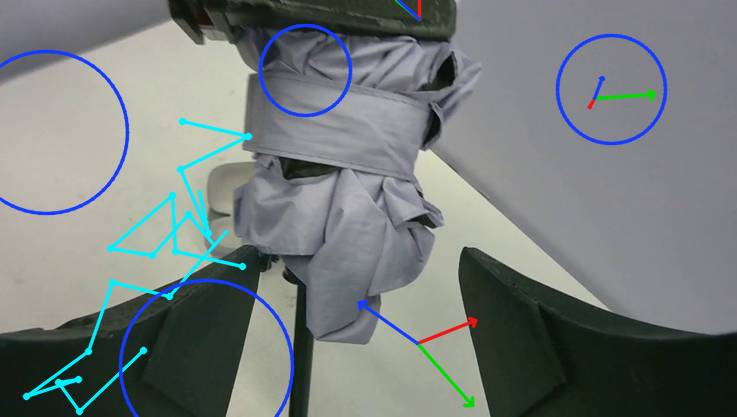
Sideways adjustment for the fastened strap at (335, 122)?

left by 0.7 centimetres

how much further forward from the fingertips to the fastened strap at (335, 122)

2.6 centimetres

